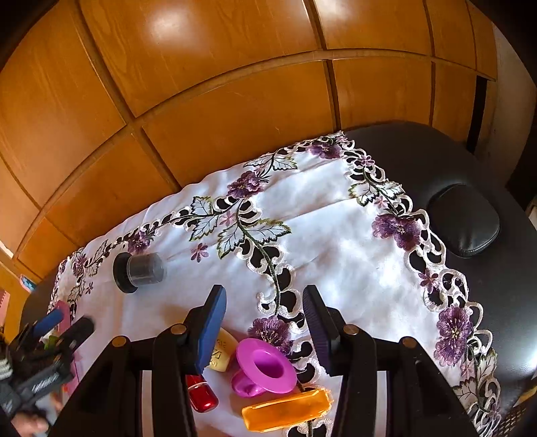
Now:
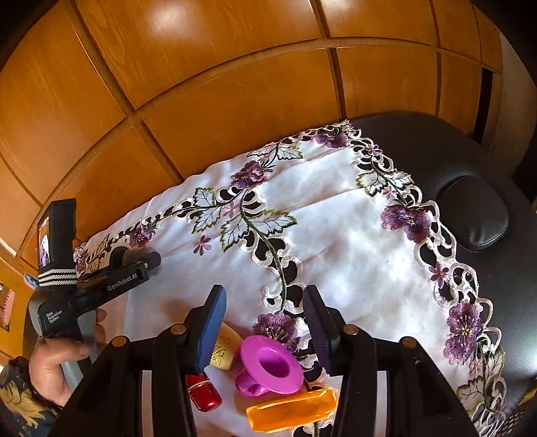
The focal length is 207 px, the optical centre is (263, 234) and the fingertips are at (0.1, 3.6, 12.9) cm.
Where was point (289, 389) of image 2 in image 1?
[284, 389]
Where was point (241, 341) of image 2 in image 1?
[236, 343]
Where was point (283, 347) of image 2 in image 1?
[277, 350]
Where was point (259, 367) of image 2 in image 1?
[254, 368]
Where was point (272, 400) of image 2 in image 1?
[267, 400]
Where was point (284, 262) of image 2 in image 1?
[278, 269]
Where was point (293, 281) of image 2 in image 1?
[287, 288]
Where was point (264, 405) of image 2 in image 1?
[259, 405]
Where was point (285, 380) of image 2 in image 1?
[280, 380]
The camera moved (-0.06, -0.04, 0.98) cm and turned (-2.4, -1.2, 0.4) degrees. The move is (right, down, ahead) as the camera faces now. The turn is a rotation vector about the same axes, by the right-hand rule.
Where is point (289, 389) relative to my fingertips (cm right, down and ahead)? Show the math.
In image 1: (284, 389)
Lens distortion: significant, but it mostly cancels in the depth
Without the rotation = (284, 389) rotated by (2.4, 1.2, -0.4) degrees = (289, 376)
Shift in y = 376 - 389 = -13 px
Pixels from centre = 376 - 234 = 142 px
Depth = (focal length · move down - pixels from centre · move ahead) / shift = (207 · (-0.04) - 142 · 0.98) / (-13) = (-8.28 - 139.16) / (-13) = -147.44 / (-13) = 11.3 cm
Right of the camera ≈ 1.8 cm
Down from the camera ≈ 10.7 cm
From the fingertips = (right, down, depth) - fingertips = (1.8, 10.7, 11.3) - (0.1, 3.6, 12.9) = (1.7, 7.1, -1.6) cm
Would the fingertips close on that exact spot? no
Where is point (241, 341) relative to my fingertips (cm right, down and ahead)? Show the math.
In image 1: (236, 343)
Lens distortion: too large to triangulate
Depth ≈ 16.4 cm
Right of the camera ≈ -2.0 cm
Down from the camera ≈ 9.3 cm
From the fingertips = (right, down, depth) - fingertips = (-2.0, 9.3, 16.4) - (0.1, 3.6, 12.9) = (-2.1, 5.7, 3.5) cm
Would the fingertips close on that exact spot? no
